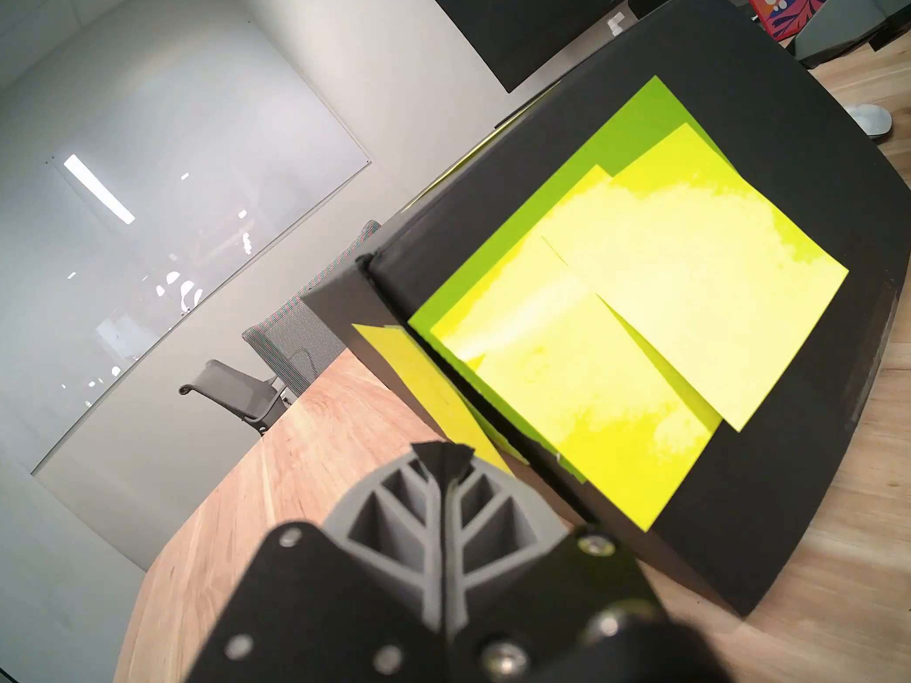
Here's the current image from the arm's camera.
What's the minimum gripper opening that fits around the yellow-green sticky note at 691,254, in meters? Just about 0.075 m.
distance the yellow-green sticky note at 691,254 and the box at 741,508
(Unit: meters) Best guess: 0.075 m.
